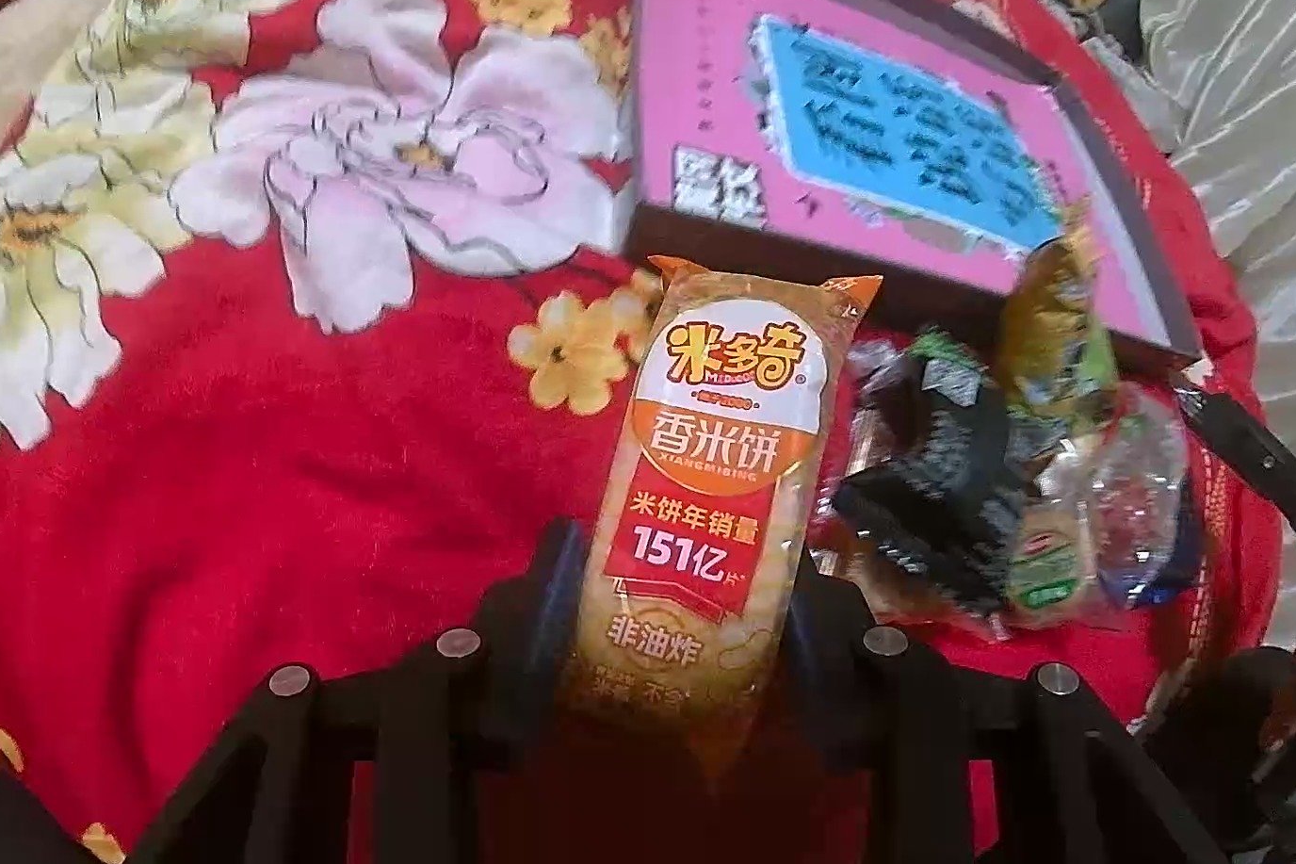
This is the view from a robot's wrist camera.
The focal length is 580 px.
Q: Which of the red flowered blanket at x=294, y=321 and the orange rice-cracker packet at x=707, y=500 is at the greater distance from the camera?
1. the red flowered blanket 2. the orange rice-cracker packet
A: 1.
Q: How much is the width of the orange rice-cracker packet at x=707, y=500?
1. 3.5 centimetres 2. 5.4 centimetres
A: 1.
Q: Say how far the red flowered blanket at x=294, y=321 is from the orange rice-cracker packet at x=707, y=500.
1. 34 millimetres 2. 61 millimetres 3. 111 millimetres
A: 3.
